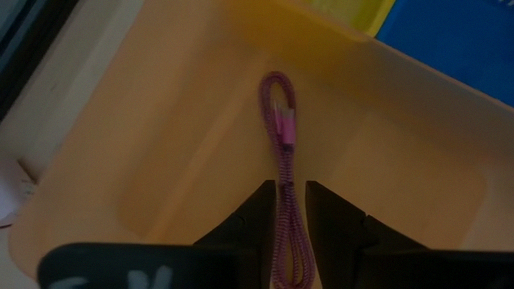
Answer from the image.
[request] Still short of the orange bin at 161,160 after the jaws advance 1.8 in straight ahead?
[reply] yes
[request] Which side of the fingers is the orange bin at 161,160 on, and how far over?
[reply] Approximately 3.2 in to the left.
